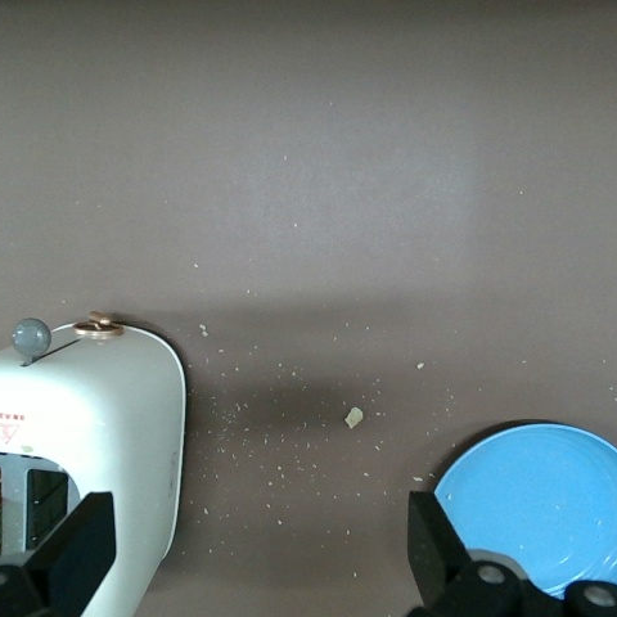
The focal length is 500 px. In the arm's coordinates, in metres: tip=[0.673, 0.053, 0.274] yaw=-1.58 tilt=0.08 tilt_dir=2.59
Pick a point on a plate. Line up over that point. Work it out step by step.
Plate: at (545, 495)
Going straight down, the gripper lands at: (296, 333)
Offset right in the image ≈ 0.224 m
Offset up in the image ≈ -0.152 m
Image right, in the arm's axes = (cos(yaw), sin(yaw)) = (cos(-1.58), sin(-1.58)) = (-0.009, -1.000)
Image up, in the arm's axes = (-sin(yaw), cos(yaw)) = (1.000, -0.009)
Move = offset right · image right + offset up · image up = 0.224 · (-0.009, -1.000) + (-0.152) · (1.000, -0.009) = (-0.154, -0.223) m
Target = tip + move = (0.673, 0.053) + (-0.154, -0.223) = (0.519, -0.170) m
Length of the move = √((-0.154)² + (-0.223)²) = 0.271 m
Lined up before the move (within 0.02 m)? 0.271 ≥ 0.02, so no
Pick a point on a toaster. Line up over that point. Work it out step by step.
Toaster: at (75, 410)
Going straight down, the gripper lands at: (296, 333)
Offset right in the image ≈ -0.125 m
Offset up in the image ≈ -0.012 m
Image right, in the arm's axes = (cos(yaw), sin(yaw)) = (cos(-1.58), sin(-1.58)) = (-0.009, -1.000)
Image up, in the arm's axes = (-sin(yaw), cos(yaw)) = (1.000, -0.009)
Move = offset right · image right + offset up · image up = -0.125 · (-0.009, -1.000) + (-0.012) · (1.000, -0.009) = (-0.011, 0.125) m
Target = tip + move = (0.673, 0.053) + (-0.011, 0.125) = (0.662, 0.178) m
Length of the move = √((-0.011)² + 0.125²) = 0.125 m
Lined up before the move (within 0.02 m)? 0.125 ≥ 0.02, so no
